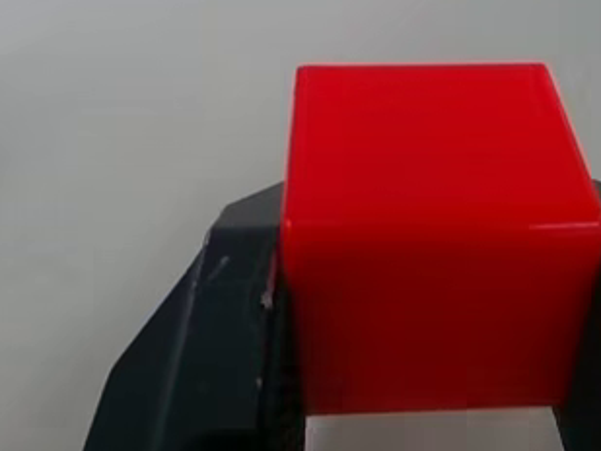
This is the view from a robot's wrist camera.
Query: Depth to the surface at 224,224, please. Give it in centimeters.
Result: 7 cm
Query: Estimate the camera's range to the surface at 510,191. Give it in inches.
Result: 3 in
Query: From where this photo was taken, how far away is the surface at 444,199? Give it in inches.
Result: 3 in
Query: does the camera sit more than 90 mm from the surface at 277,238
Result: no
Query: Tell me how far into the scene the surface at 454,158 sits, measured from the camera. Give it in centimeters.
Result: 7 cm
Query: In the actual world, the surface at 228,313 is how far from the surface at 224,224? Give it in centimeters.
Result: 1 cm
